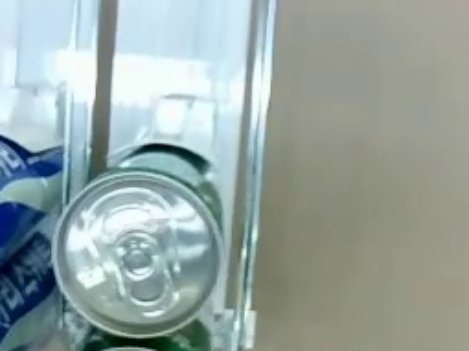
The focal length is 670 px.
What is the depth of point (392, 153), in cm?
33.1
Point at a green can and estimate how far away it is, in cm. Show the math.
Pixel: (138, 249)
Opposite edges: (54, 250), (221, 234)
Size in pixels = √((221 − 54)² + (250 − 234)²) = 168 px
Real size ≈ 5.0 cm
Depth = focal length × real size ÷ size in pixels = 670 × 5.0 ÷ 168 = 19.9 cm
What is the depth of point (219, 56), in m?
0.317
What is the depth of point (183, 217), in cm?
19.6
